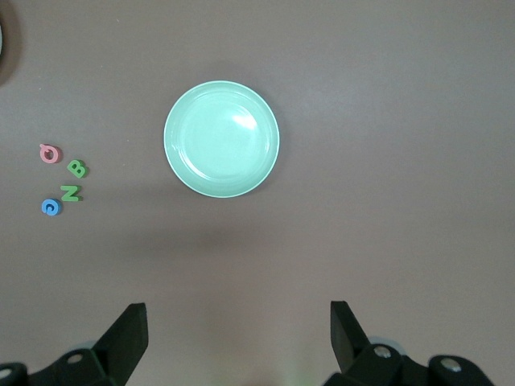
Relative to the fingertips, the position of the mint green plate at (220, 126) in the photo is higher.
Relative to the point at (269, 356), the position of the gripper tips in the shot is higher.
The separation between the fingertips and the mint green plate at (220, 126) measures 42.9 cm.
